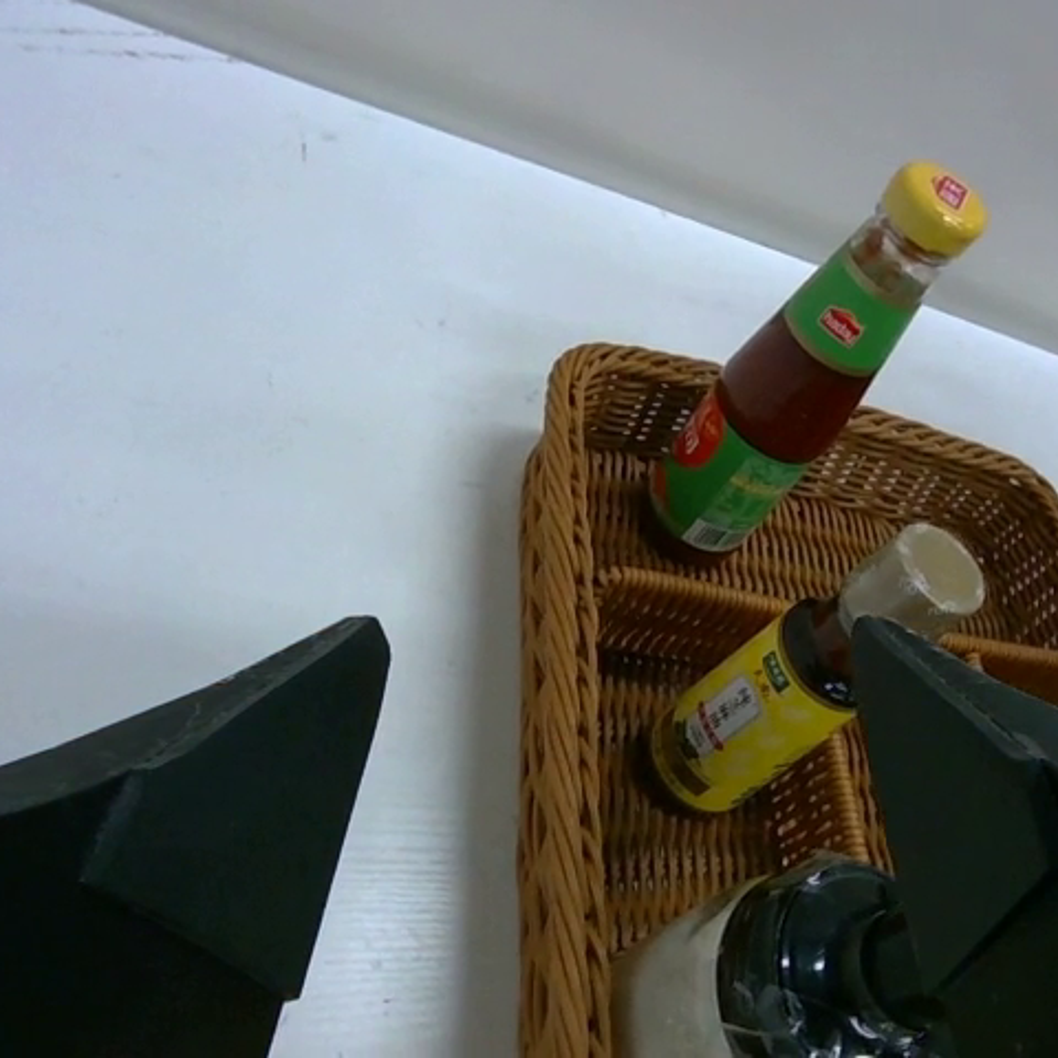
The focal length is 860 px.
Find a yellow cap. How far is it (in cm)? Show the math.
Pixel: (933, 208)
Opposite edges: (893, 175), (973, 241)
Size in pixels = √((973 - 893)² + (241 - 175)²) = 104 px
True size ≈ 3.3 cm
Depth = focal length × true size / size in pixels = 860 × 3.3 / 104 = 27.3 cm
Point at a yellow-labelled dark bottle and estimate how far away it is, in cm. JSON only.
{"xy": [761, 710], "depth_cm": 26.4}
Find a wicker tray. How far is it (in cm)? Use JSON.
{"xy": [624, 627], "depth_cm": 33.1}
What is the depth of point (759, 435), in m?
0.328
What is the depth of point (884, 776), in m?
0.128
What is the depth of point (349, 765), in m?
0.133
